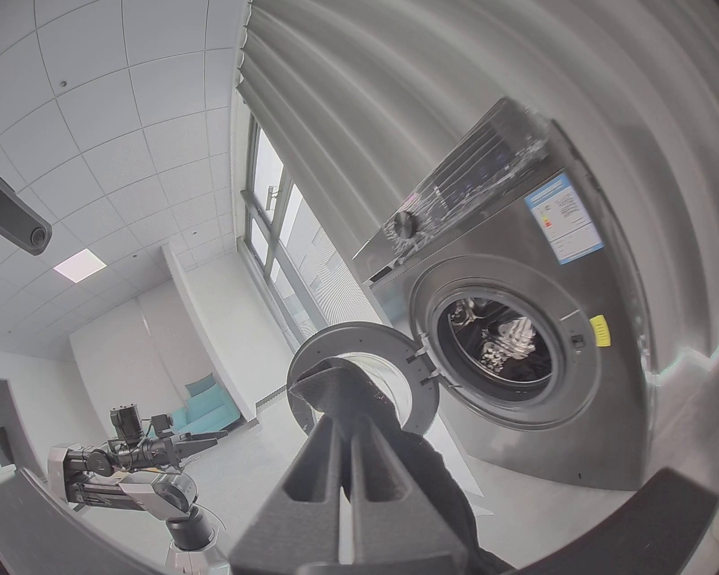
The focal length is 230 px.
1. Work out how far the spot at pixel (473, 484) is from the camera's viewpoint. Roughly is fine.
0.57 metres
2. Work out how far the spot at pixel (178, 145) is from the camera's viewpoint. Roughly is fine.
1.66 metres
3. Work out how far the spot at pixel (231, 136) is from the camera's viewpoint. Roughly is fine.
1.99 metres
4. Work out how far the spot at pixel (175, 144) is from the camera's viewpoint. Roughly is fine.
1.62 metres
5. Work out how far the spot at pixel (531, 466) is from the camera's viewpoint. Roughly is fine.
0.45 metres
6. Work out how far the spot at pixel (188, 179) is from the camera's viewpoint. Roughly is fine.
2.10 metres
